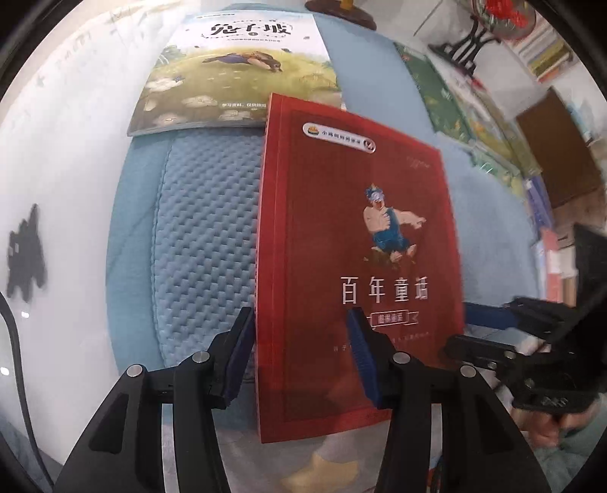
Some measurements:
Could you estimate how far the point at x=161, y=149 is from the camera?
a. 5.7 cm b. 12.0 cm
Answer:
b
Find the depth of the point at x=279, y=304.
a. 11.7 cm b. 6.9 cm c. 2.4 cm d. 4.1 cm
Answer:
a
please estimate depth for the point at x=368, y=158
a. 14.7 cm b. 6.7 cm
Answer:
a
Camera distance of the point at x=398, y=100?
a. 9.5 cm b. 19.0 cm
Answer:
b
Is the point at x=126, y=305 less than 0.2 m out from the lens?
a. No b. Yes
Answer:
b
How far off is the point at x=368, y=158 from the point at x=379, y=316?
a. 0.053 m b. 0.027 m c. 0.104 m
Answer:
c
